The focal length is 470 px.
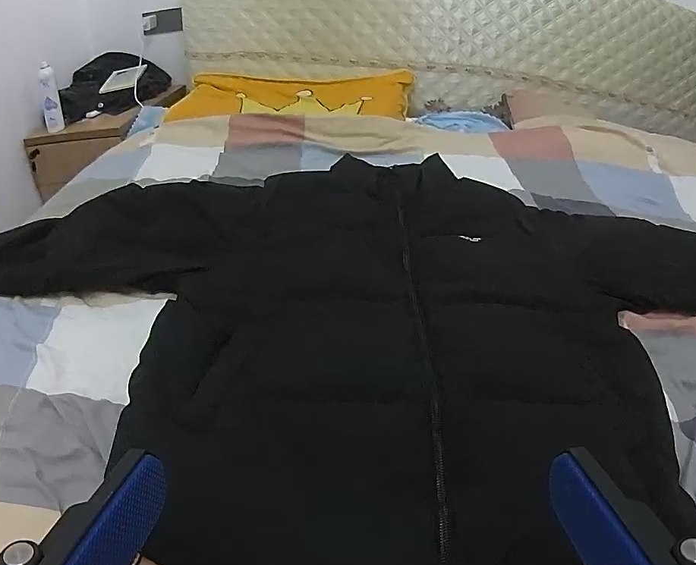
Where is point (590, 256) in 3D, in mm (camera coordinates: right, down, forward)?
(363, -44, 633)

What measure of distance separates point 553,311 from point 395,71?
956mm

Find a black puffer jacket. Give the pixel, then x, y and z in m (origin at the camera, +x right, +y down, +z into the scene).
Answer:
(366,362), at (0.018, 0.078, 0.448)

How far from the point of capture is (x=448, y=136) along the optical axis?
3.535 ft

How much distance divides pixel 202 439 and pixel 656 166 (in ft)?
3.813

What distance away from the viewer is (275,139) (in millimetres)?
1021

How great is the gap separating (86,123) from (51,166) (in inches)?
7.02

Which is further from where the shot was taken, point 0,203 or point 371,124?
point 0,203

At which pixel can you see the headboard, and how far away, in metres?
(442, 22), 1.170 metres

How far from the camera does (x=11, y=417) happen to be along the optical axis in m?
0.423

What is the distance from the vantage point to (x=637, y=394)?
1.414 ft

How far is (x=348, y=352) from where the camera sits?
46.3 cm

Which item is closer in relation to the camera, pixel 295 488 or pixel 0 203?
pixel 295 488

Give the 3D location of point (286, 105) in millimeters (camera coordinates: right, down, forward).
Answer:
(-155, -448, 1110)

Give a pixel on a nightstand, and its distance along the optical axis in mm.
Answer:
(77, 142), 1186 mm

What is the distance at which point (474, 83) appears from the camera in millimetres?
1254

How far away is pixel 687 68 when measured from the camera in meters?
1.056

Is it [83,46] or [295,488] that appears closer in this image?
[295,488]

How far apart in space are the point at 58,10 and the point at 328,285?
4.971 ft

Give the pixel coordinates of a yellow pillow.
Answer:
(289, 93)

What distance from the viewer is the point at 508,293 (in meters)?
0.562
